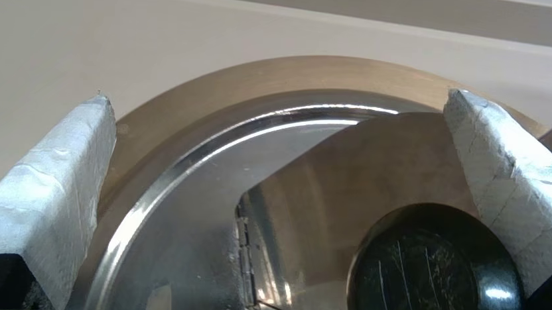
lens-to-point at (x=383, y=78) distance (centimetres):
23
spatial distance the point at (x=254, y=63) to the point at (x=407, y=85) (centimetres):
8
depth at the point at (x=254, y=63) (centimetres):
23
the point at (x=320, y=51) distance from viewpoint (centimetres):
25
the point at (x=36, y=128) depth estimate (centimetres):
20
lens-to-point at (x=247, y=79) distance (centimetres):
22
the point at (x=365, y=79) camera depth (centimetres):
23
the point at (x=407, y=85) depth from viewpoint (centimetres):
23
